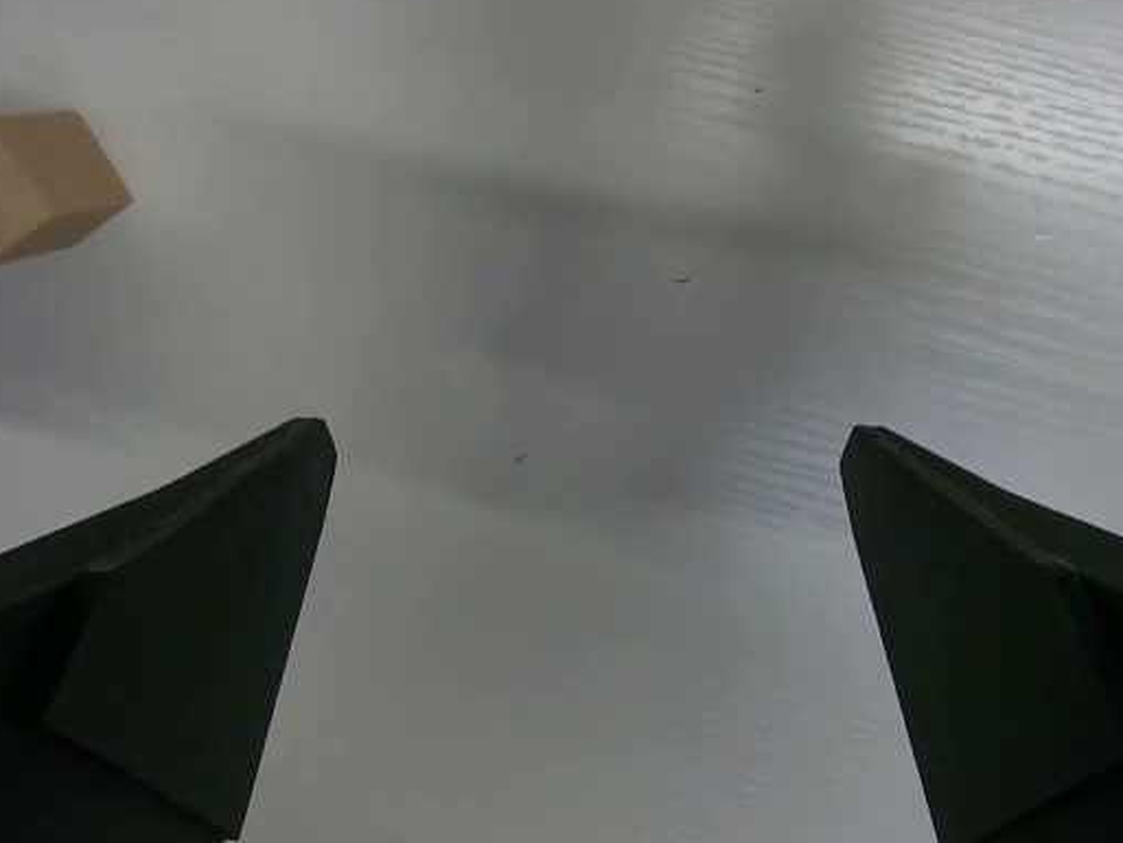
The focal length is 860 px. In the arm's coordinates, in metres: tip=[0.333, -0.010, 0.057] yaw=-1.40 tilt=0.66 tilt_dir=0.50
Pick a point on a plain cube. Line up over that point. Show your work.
Plain cube: at (27, 185)
Spot straight below the gripper: (651, 346)
Error right in the picture ~ -0.159 m
Error up in the picture ~ 0.041 m
Picture right, in the arm's axes = (cos(yaw), sin(yaw)) = (cos(-1.40), sin(-1.40)) = (0.170, -0.985)
Picture up, in the arm's axes = (-sin(yaw), cos(yaw)) = (0.985, 0.170)
Move = error right * picture right + error up * picture up = -0.159 * (0.170, -0.985) + 0.041 * (0.985, 0.170) = (0.013, 0.164) m
New position = tip + move = (0.333, -0.010) + (0.013, 0.164) = (0.346, 0.154) m
Distance to move = sqrt(0.013**2 + 0.164**2) = 0.165 m
Already lined up (within 0.02 m)? 0.165 >= 0.02, so no
